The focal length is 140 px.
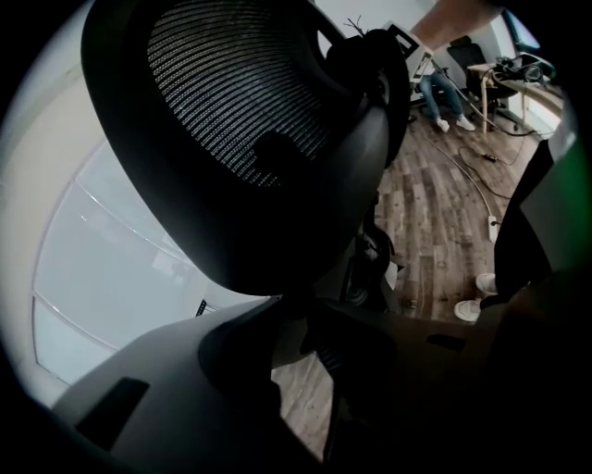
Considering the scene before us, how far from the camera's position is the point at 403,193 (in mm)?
1130

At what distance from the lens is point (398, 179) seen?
123.7 cm

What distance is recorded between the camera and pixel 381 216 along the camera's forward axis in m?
1.205

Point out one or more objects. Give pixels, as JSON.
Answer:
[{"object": "mesh backrest", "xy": [240, 119]}]

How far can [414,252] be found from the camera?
865 millimetres
